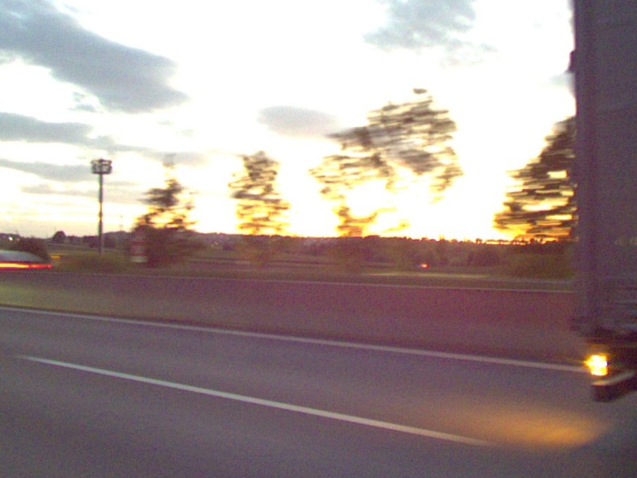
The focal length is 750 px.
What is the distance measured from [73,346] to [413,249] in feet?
92.0

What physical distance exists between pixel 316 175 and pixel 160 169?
15.1 metres

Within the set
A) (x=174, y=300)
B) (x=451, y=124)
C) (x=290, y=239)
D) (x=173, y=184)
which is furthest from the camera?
(x=173, y=184)

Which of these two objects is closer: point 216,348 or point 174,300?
point 216,348

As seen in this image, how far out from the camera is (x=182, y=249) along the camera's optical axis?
5049cm

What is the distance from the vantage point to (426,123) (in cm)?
3805

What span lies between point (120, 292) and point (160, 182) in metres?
35.9

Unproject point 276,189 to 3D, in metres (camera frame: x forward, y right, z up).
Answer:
(45.72, -2.60, 2.96)

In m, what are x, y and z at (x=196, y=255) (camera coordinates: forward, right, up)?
(50.69, -8.39, -1.08)

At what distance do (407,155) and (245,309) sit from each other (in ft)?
82.8

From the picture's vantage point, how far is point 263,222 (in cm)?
4506

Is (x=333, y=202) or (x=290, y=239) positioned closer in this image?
(x=333, y=202)

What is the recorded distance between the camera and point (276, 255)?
44898 millimetres

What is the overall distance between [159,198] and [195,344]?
39.9 metres

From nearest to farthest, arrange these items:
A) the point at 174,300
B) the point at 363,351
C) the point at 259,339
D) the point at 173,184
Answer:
the point at 363,351, the point at 259,339, the point at 174,300, the point at 173,184

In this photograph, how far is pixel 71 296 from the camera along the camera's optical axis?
54.7 ft

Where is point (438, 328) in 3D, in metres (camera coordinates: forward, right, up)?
(10.55, 1.68, -1.22)

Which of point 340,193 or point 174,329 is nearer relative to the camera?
point 174,329

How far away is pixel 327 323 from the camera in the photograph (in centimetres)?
1185

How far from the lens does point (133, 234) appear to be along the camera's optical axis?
5233 centimetres

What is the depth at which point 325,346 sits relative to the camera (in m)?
11.1

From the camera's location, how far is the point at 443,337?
10.5 metres

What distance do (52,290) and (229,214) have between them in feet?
96.8
